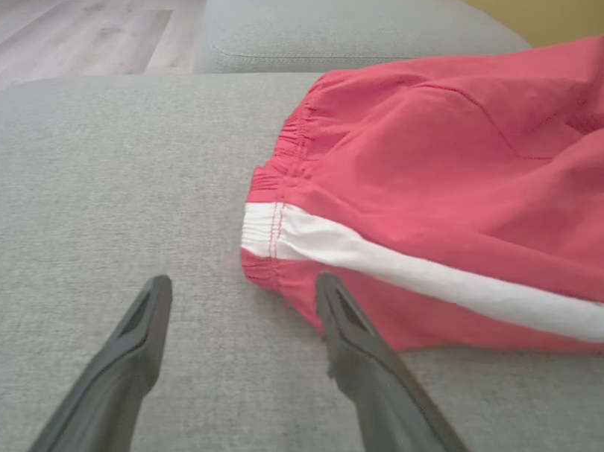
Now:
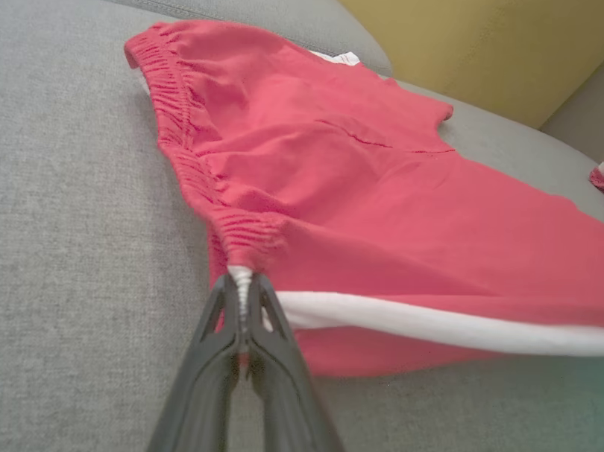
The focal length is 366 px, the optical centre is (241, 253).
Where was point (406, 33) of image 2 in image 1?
[555, 16]
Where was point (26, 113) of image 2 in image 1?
[181, 213]
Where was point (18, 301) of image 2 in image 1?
[195, 415]
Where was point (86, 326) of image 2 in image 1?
[259, 443]
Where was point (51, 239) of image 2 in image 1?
[217, 345]
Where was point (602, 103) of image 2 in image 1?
out of view
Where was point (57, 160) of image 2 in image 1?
[213, 258]
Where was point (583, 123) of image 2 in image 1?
out of view
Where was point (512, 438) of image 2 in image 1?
out of view
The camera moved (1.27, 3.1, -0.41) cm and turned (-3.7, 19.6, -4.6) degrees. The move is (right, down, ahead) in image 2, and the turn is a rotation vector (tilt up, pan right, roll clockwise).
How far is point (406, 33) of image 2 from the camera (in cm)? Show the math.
Same point in image 1: (555, 16)
Lens distortion: too large to triangulate
Depth ≈ 70.2 cm
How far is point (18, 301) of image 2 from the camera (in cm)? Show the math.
Same point in image 1: (195, 415)
Lens distortion: small
With the camera's turn undone = (195, 415) rotated by (3.7, -19.6, 4.6) degrees = (46, 394)
Shift in y = 394 - 301 = 93 px
Pixels from centre = 394 - 253 = 141 px
Depth = (focal length * move down - pixels from centre * move ahead) / shift = (366 * 3.1 - 141 * (-0.41)) / 93 = (1134.6 - (-57.81)) / 93 = 1192.41 / 93 = 12.8 cm
